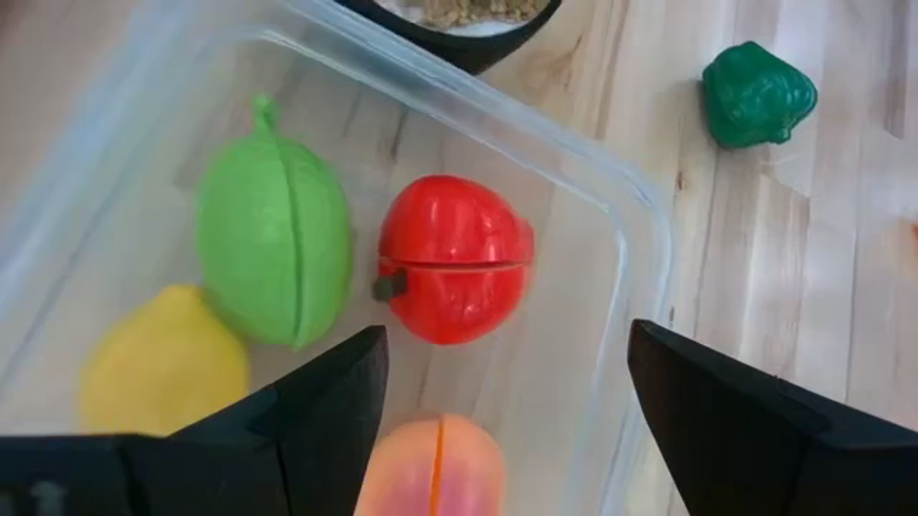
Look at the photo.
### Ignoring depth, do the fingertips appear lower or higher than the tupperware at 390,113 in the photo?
lower

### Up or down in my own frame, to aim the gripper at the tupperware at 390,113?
up

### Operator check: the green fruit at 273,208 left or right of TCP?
left

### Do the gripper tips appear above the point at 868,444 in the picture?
yes

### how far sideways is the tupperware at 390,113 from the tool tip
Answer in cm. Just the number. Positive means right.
-4.3

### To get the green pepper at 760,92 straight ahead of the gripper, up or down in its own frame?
up

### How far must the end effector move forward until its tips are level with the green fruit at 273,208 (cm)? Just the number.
3.7

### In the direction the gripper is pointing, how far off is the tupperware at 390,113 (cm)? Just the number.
11.9

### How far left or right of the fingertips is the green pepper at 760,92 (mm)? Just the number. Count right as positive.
143

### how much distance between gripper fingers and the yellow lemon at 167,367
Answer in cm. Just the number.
9.5

